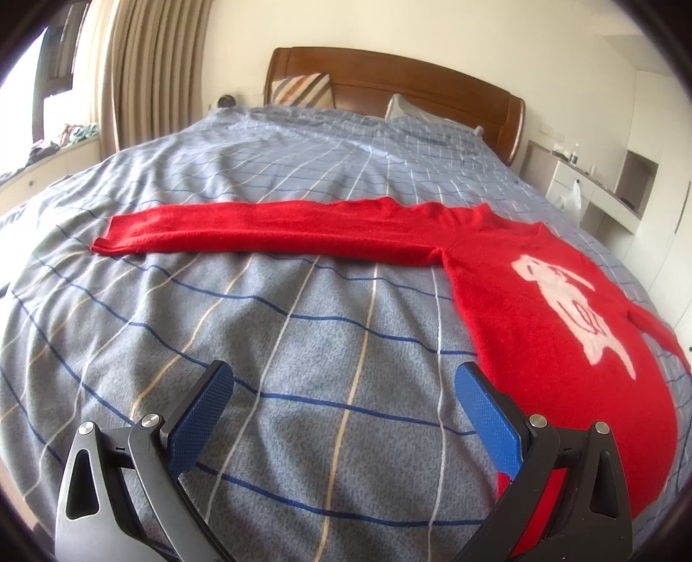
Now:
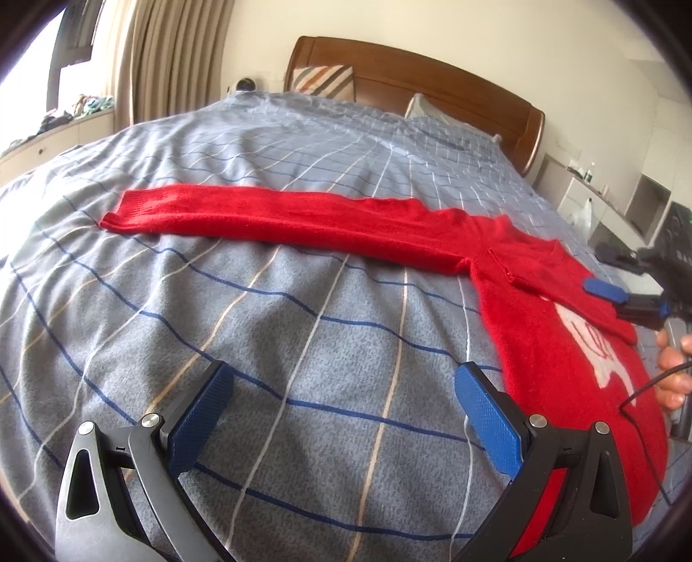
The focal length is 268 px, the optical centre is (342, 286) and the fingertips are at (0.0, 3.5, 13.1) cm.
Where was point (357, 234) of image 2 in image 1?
[327, 236]
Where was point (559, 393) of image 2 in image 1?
[542, 373]
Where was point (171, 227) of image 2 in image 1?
[154, 246]
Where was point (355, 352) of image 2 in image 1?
[321, 344]
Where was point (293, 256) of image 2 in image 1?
[264, 262]
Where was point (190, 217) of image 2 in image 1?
[172, 235]
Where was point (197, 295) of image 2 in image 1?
[179, 305]
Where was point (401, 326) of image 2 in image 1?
[368, 318]
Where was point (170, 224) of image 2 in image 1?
[153, 243]
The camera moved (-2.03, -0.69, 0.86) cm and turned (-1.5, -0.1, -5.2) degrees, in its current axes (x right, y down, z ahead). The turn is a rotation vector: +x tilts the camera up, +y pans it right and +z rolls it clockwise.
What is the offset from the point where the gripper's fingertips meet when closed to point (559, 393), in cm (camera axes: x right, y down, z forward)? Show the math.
In image 1: (542, 373)
Lens distortion: too large to triangulate
Depth ~ 12.3 cm
Right of the camera ~ 14.5 cm
Down from the camera ~ 7.1 cm
From the fingertips = (right, down, depth) - fingertips = (14.5, 7.1, 12.3) - (0.0, 3.5, 13.1) = (14.5, 3.6, -0.8) cm
Between the fingers? no
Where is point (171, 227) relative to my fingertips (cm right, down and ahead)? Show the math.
In image 1: (154, 246)
Lens distortion: too large to triangulate
Depth ~ 17.2 cm
Right of the camera ~ -13.2 cm
Down from the camera ~ -4.6 cm
From the fingertips = (right, down, depth) - fingertips = (-13.2, -4.6, 17.2) - (0.0, 3.5, 13.1) = (-13.2, -8.1, 4.1) cm
Between the fingers? no
